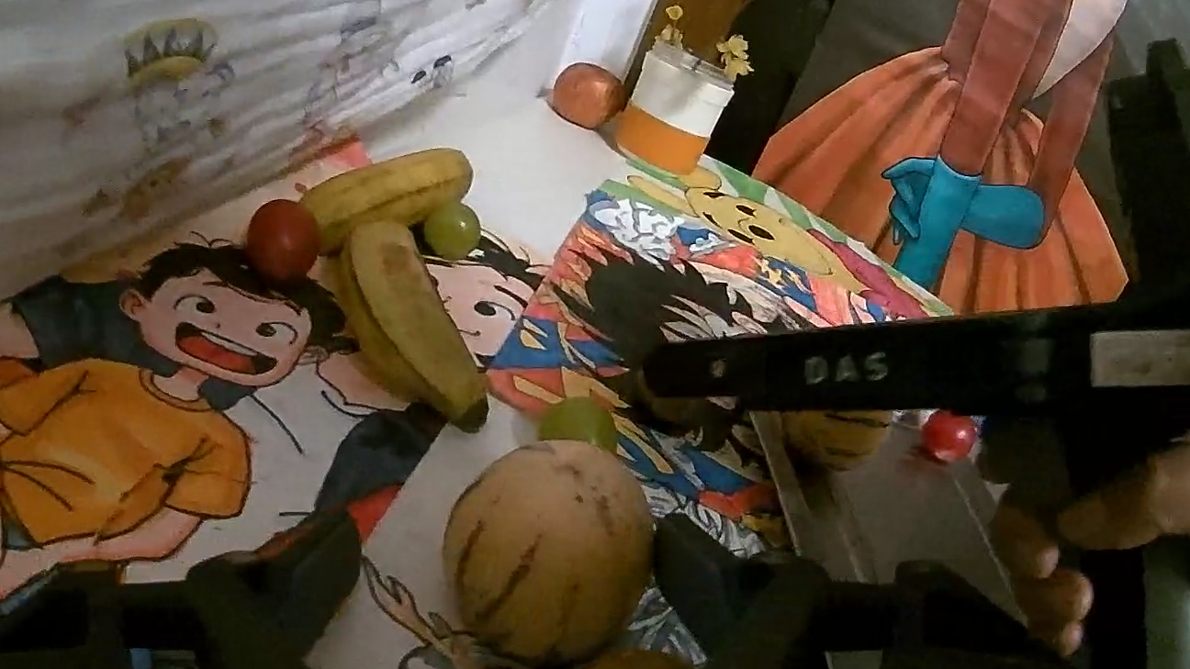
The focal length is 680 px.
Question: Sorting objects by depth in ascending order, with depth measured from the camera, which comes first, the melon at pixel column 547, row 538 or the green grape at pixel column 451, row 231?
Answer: The melon.

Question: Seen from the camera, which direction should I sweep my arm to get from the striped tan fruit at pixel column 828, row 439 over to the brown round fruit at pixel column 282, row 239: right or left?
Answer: Left.

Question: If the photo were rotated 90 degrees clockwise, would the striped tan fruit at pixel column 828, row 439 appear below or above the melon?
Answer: Below.

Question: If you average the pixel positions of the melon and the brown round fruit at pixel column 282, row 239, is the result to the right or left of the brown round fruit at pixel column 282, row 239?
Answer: Right.

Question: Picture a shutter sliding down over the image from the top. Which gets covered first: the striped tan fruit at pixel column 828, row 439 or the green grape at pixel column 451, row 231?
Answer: The green grape.

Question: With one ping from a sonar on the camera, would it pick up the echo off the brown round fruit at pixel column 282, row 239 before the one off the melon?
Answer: No.

